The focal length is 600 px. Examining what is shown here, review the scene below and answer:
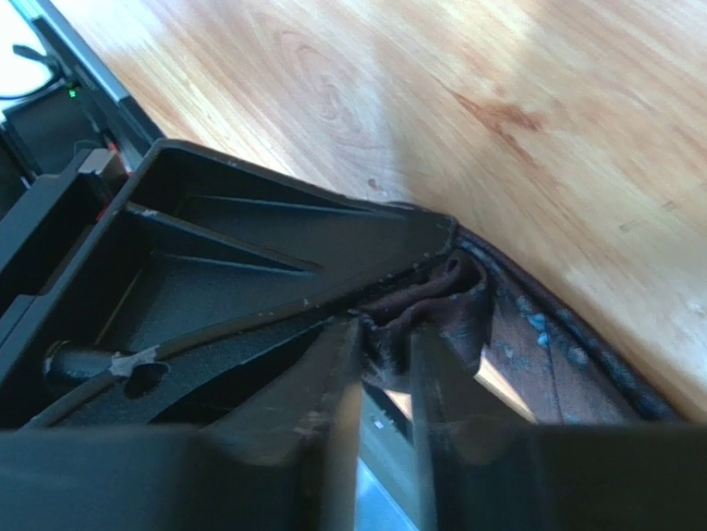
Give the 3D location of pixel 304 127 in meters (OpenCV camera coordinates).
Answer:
(-0.016, -0.046, 0.201)

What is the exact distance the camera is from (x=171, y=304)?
0.474ft

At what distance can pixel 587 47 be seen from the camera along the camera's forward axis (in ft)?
0.31

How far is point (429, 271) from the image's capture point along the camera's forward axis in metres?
0.15

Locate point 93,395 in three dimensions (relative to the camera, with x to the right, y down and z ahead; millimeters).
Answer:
(-50, 25, 118)

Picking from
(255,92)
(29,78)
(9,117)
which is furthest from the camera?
(29,78)

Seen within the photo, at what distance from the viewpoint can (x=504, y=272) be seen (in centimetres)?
14.6

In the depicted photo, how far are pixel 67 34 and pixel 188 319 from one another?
1.321ft

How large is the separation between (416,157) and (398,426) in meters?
0.20

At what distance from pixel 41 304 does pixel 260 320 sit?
4.6cm

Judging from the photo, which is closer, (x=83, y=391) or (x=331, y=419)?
(x=331, y=419)

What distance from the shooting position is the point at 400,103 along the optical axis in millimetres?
146

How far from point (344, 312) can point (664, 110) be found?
0.08m

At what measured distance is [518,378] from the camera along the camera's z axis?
164mm

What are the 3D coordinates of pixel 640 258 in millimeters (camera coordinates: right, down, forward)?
(54, -1, 109)

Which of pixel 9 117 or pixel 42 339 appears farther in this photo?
pixel 9 117

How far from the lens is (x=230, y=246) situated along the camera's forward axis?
0.15 m

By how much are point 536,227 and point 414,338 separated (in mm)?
37

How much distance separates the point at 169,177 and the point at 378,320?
68 mm

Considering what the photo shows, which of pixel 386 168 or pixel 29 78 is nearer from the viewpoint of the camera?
pixel 386 168

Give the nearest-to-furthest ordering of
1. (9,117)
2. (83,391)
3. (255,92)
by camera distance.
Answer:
1. (83,391)
2. (255,92)
3. (9,117)

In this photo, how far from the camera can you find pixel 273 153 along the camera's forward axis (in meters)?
0.24

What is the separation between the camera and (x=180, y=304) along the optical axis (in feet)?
0.47
